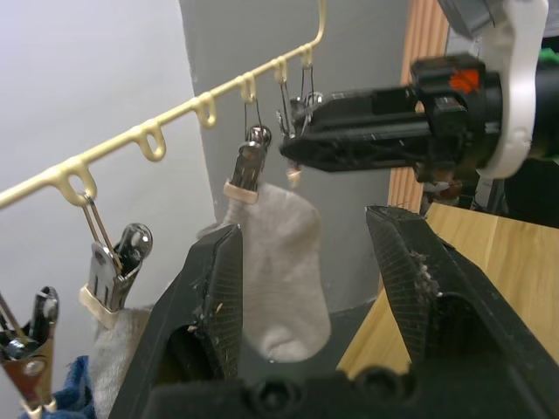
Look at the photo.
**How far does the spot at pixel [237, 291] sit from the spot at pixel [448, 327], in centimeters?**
I'd say 4.9 centimeters.

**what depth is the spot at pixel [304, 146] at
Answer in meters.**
0.162 meters, roughly.

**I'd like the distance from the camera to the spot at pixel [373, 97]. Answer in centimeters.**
Approximately 18.2 centimeters.

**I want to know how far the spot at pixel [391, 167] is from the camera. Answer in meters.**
The spot at pixel [391, 167] sits about 0.162 meters away.

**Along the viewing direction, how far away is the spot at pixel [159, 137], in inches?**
5.1 inches, roughly.

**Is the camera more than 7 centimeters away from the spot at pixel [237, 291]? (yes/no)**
yes

